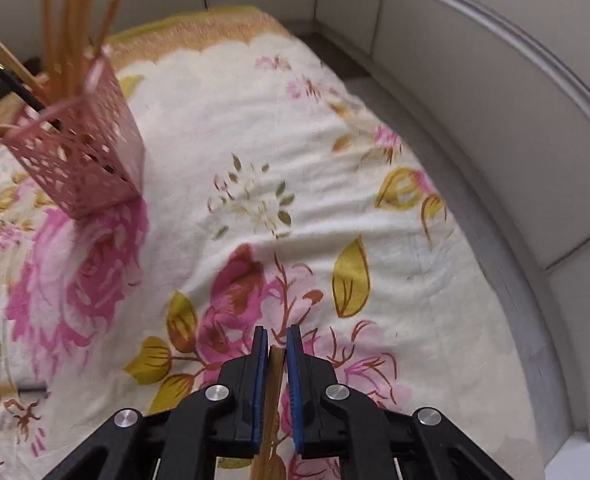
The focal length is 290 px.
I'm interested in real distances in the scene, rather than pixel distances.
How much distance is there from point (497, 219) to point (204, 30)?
69.4 cm

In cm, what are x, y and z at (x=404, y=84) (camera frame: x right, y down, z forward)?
(29.9, -42.3, 67.8)

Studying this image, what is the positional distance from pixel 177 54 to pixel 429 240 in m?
0.371

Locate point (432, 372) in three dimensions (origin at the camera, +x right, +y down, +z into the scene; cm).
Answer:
(8.1, 7.4, 14.5)

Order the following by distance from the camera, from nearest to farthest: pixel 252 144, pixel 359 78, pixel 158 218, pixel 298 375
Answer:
pixel 298 375 < pixel 158 218 < pixel 252 144 < pixel 359 78

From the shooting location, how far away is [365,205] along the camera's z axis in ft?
0.653

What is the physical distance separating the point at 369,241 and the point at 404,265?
0.028 m

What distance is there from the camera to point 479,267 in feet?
0.589

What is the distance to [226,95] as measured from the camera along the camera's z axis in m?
0.263

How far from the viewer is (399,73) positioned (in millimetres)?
679

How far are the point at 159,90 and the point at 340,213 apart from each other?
24.5 cm

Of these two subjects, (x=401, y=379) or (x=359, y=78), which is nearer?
(x=401, y=379)

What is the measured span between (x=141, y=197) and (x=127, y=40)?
0.376 m

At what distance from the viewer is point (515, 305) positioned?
496mm

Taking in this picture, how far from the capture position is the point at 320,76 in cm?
28.5

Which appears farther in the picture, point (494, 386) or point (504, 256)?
point (504, 256)

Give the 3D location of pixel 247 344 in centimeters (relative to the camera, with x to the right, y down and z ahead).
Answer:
(-2.6, 5.7, 15.2)

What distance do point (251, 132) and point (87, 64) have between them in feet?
0.474

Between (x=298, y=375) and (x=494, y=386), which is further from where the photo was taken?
(x=494, y=386)

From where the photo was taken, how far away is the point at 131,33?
0.360m

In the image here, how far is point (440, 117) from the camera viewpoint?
0.615 meters

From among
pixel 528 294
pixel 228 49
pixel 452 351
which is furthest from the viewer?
pixel 528 294

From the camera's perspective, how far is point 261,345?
10.3 cm
